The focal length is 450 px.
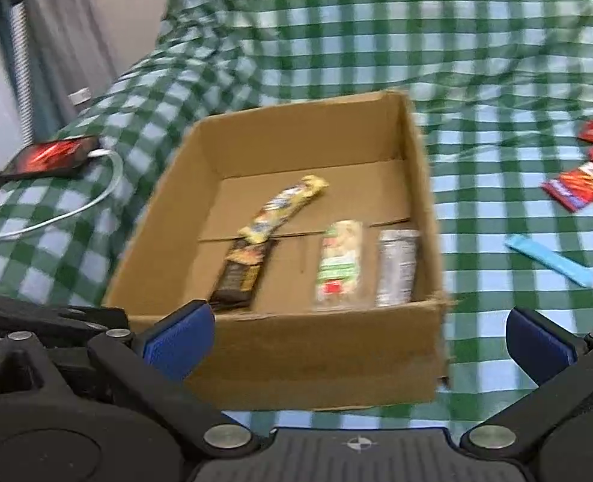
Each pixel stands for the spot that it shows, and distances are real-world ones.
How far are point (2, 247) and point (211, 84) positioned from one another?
47.4 centimetres

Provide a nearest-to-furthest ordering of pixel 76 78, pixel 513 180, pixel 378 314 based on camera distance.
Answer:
pixel 378 314 → pixel 513 180 → pixel 76 78

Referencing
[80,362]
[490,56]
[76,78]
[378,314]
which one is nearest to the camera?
[80,362]

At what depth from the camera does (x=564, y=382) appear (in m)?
0.067

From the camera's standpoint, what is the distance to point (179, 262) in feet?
1.654

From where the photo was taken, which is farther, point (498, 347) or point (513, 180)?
point (513, 180)

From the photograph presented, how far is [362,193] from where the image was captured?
1.829ft

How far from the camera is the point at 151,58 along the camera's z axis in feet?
2.504

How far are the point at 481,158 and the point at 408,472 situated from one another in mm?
608

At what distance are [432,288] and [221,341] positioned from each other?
16.5 centimetres

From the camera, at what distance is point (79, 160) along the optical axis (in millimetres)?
513

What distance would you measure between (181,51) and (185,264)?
1.490 feet

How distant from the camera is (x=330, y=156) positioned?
0.607m

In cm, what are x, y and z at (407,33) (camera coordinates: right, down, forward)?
(18.6, -36.1, 70.7)

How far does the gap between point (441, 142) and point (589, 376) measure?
62.3cm

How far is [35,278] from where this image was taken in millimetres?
432

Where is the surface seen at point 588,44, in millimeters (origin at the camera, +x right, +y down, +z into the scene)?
(489, -330, 592)

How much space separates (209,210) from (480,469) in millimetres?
570

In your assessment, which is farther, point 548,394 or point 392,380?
point 392,380

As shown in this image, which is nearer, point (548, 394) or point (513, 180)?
point (548, 394)

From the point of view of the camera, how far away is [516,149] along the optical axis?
0.579m

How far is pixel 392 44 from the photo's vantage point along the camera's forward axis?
0.725m

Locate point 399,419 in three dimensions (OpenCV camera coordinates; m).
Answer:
(0.085, 0.157, 0.365)
